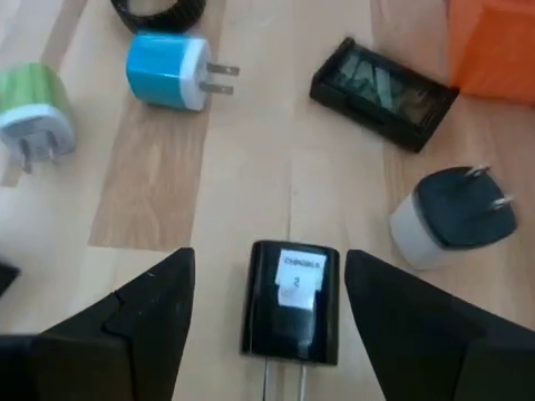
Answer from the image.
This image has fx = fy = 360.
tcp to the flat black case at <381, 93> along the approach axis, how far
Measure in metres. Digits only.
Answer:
0.086
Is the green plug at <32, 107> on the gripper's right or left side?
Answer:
left
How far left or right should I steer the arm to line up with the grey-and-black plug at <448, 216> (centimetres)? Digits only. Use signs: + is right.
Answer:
6.1
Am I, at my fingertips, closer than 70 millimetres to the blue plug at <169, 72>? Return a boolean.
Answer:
false
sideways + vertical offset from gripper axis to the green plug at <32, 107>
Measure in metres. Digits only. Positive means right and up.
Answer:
-0.100, 0.039
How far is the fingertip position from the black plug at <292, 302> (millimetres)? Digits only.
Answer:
20
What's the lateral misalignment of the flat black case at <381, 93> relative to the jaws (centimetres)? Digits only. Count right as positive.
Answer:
5.9
